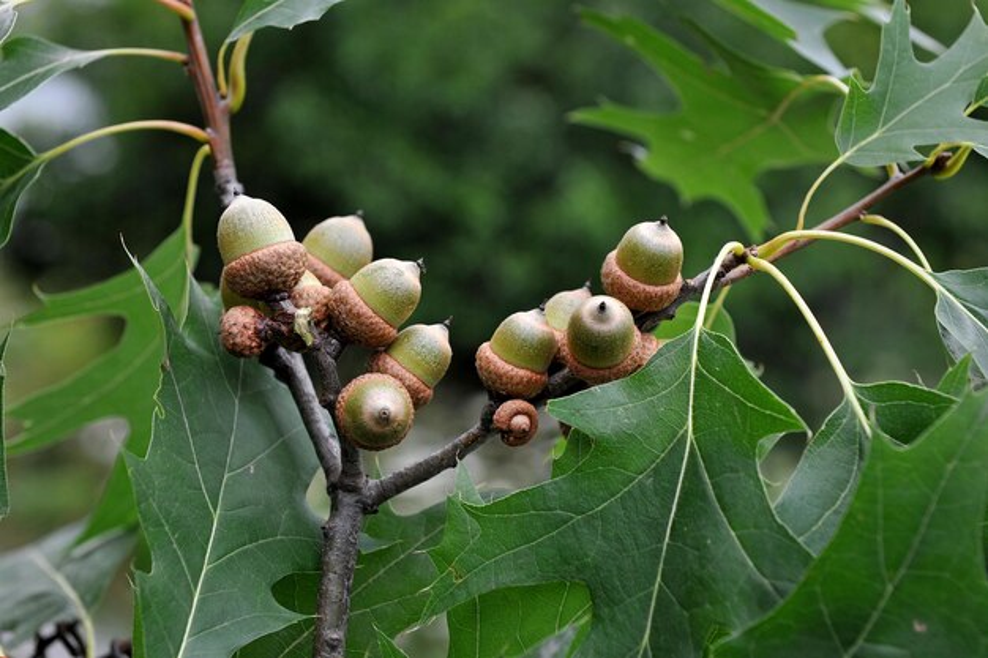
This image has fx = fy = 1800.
The distance between the lens and the acorn cluster near (330, 310) is 342 mm.
The depth of the brown acorn cap near (636, 287) is 341 mm.
The distance from the camera to the acorn near (258, 250) is 338 mm.
The distance between the lens and the leaf petiole near (818, 335) is 341 mm.
Of point (884, 504) and point (406, 366), the one sitting further away is point (406, 366).
The estimated depth of point (920, 556) from the camera is 285 mm.
